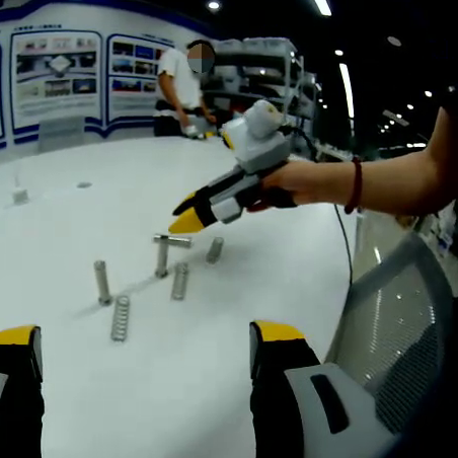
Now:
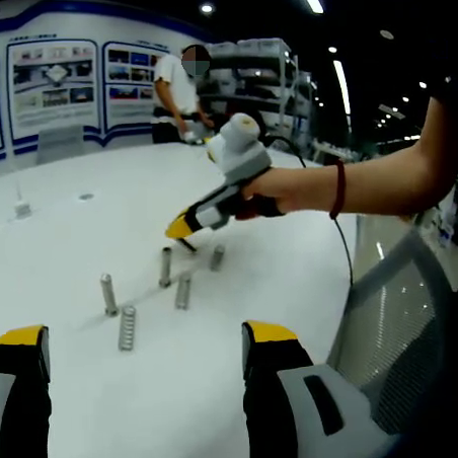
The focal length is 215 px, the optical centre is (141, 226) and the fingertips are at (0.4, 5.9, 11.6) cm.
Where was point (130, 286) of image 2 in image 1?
[125, 274]
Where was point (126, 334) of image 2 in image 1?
[119, 324]
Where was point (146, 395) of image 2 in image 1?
[139, 389]
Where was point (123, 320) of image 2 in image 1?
[116, 310]
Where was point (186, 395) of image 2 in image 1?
[181, 391]
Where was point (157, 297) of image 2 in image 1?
[153, 287]
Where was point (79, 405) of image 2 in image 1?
[70, 398]
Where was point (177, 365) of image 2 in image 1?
[172, 358]
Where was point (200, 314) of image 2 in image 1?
[197, 306]
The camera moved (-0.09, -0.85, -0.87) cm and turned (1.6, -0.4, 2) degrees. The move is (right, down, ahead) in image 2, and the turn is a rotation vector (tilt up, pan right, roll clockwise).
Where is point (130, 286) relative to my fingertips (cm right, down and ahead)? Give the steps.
In image 1: (125, 274)
Lens distortion: small
Without the rotation = (125, 274) rotated by (-1.6, 0.4, -2) degrees = (128, 281)
Shift in y = 281 − 286 = -5 px, too small to triangulate
Estimated depth ≈ 28.2 cm
Right of the camera ≈ -1.5 cm
Down from the camera ≈ 8.1 cm
Offset = (right, down, depth) − fingertips = (-1.5, 8.1, 28.2) − (0.4, 5.9, 11.6) = (-1.9, 2.2, 16.6) cm
Would the fingertips close on that exact spot? no
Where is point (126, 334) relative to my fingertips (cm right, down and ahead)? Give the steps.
In image 1: (119, 324)
Lens distortion: too large to triangulate
Estimated depth ≈ 21.3 cm
Right of the camera ≈ -1.6 cm
Down from the camera ≈ 11.8 cm
Offset = (right, down, depth) − fingertips = (-1.6, 11.8, 21.3) − (0.4, 5.9, 11.6) = (-2.0, 5.9, 9.7) cm
Would the fingertips close on that exact spot? no
